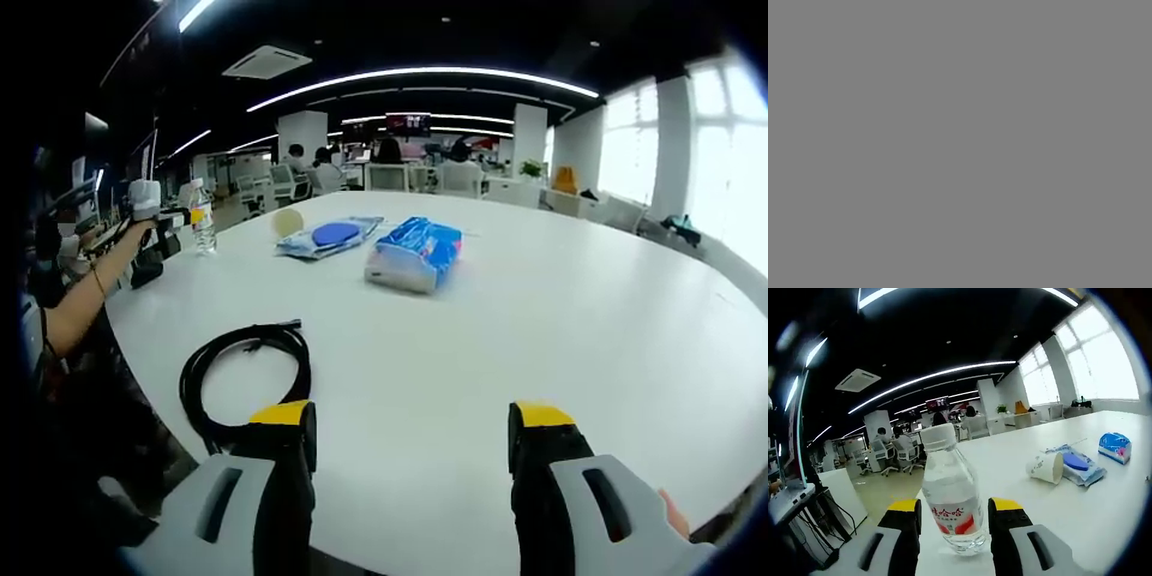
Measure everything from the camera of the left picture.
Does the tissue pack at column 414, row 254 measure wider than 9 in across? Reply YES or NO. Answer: NO
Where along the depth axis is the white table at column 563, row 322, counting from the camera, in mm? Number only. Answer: 257
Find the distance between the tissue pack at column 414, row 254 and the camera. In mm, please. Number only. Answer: 304
